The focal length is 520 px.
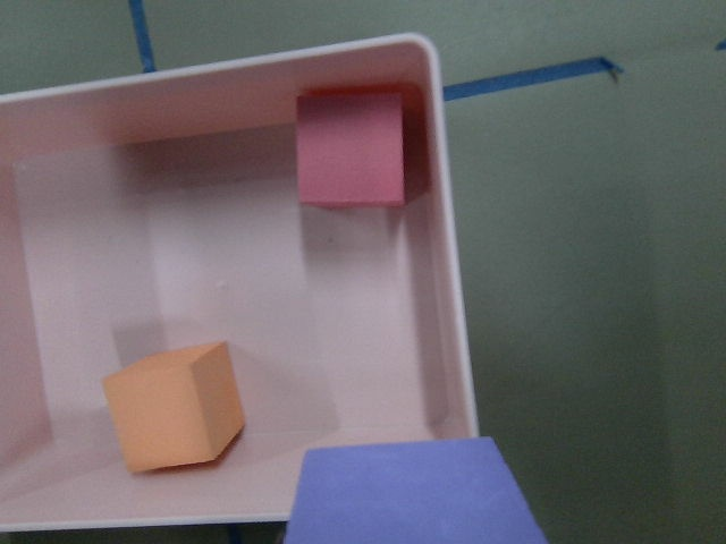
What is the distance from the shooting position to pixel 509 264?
35.6 centimetres

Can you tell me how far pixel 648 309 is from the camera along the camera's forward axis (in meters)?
0.35

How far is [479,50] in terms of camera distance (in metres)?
0.35

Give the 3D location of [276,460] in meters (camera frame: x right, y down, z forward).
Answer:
(-0.058, 0.125, 0.345)

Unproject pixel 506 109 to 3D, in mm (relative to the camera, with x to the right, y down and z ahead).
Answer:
(95, -108, 350)

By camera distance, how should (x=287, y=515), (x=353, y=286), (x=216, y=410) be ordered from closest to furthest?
(x=287, y=515) < (x=216, y=410) < (x=353, y=286)

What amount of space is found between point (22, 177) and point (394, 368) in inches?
12.16

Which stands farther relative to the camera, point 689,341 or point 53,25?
point 53,25

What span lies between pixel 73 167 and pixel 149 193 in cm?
6.2

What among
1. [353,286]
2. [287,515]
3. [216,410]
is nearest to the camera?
[287,515]

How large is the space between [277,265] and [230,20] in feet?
0.57

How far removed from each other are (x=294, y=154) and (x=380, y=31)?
0.334ft

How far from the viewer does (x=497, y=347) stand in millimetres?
360

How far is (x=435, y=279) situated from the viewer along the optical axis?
1.183 ft

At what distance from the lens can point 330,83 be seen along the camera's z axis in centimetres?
29.6

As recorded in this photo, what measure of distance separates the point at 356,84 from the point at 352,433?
23.2 cm

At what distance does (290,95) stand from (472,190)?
5.30 inches

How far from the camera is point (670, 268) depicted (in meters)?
0.34

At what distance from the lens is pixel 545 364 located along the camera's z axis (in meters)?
0.36

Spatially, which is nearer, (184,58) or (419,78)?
(419,78)

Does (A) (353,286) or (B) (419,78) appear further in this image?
(A) (353,286)

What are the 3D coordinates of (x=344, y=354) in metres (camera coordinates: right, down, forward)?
(-0.014, 0.059, 0.371)

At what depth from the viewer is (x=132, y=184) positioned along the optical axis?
0.38 metres
